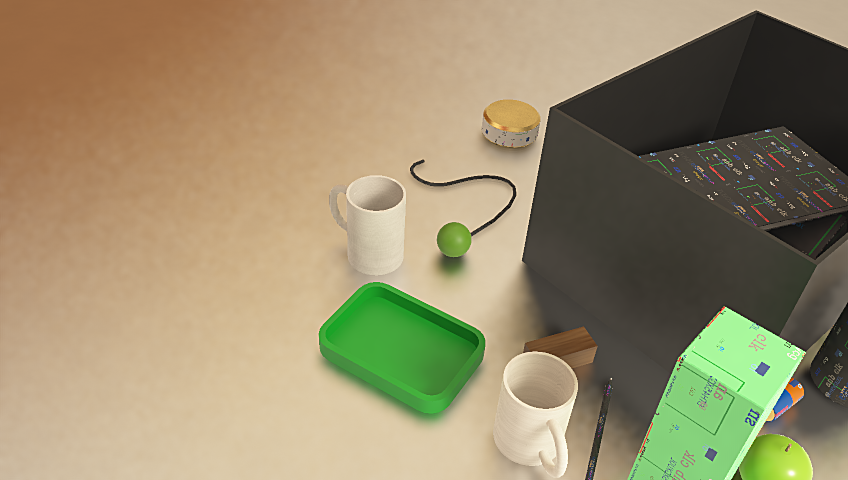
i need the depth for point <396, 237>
Around 88.8 centimeters.
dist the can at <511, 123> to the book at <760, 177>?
Around 36.1 centimeters.
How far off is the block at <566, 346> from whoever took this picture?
Around 81.0 centimeters.
